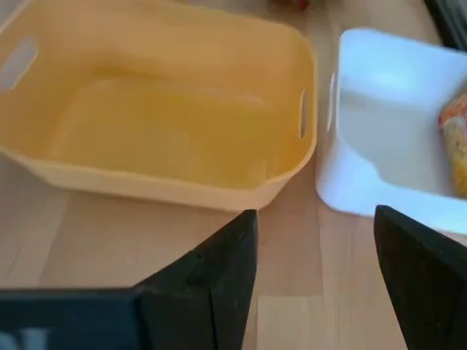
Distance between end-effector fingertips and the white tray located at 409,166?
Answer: Around 22.4 cm.
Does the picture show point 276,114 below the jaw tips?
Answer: No.
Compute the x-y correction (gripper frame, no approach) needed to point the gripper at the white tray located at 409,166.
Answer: 11.1 cm right, 4.3 cm down.
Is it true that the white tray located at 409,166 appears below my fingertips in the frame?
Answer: No.
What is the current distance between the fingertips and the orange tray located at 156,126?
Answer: Around 21.1 cm.
